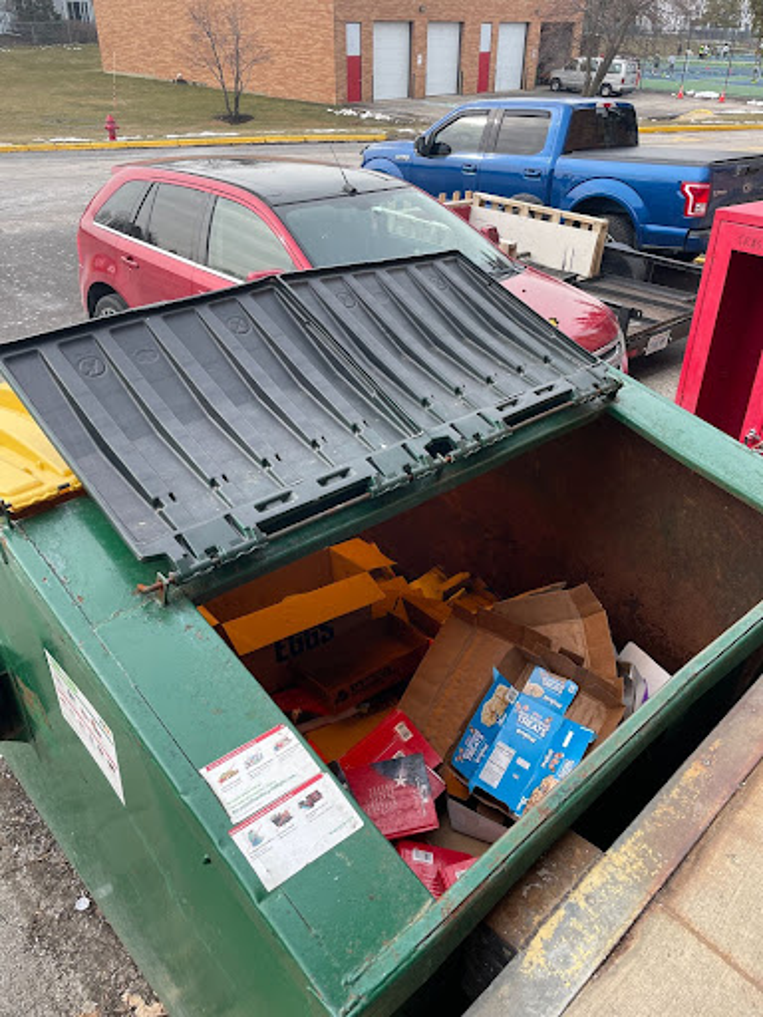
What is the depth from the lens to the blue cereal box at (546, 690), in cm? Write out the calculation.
Opposite edges: (527, 678), (573, 702)
Physical size parallel to the image plane ≈ 15.9 cm
Apparent size = √((573 - 527)² + (702 - 678)²) = 52 px
Focal length ≈ 800 px
Depth = focal length · physical size / apparent size = 800 · 15.9 / 52 = 244.6 cm
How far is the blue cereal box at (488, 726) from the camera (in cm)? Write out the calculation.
Opposite edges: (506, 679), (459, 778)
Physical size parallel to the image plane ≈ 33.8 cm
Apparent size = √((506 - 459)² + (778 - 679)²) = 110 px
Depth = focal length · physical size / apparent size = 800 · 33.8 / 110 = 245.8 cm
